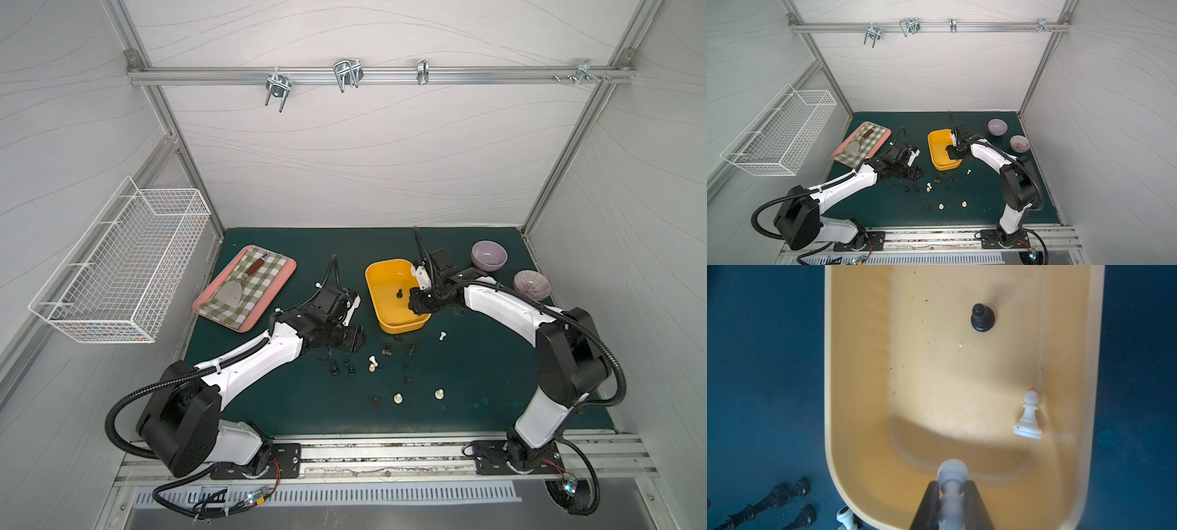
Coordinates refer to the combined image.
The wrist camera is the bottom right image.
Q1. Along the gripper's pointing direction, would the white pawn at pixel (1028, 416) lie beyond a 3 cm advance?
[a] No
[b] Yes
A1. b

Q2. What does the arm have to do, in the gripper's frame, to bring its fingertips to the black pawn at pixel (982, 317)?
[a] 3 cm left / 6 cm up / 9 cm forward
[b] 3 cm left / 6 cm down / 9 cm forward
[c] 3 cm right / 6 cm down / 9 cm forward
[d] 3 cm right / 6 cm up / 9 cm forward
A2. d

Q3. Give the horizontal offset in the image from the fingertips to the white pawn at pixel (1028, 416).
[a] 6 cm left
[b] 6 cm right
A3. b

